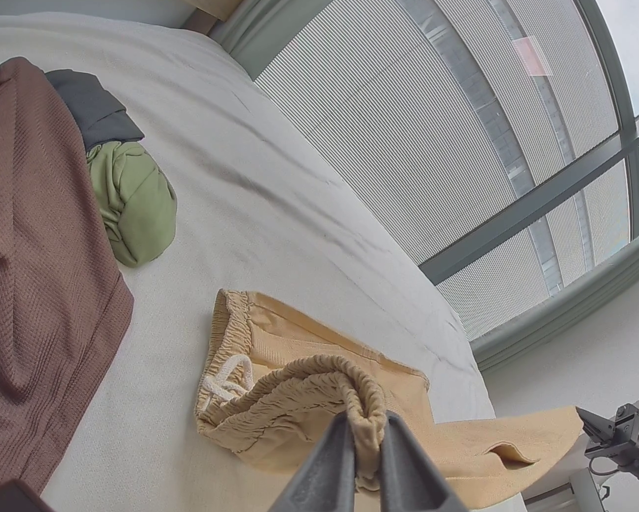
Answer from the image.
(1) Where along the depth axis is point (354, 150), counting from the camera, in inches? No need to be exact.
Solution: 45 inches
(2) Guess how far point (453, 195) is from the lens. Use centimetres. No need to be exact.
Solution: 122 centimetres
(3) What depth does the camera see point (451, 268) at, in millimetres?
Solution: 1318 millimetres
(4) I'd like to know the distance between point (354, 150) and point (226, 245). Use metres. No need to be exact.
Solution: 0.99 metres
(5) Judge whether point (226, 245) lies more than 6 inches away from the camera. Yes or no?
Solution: yes
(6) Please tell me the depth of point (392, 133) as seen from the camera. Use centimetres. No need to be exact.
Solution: 109 centimetres
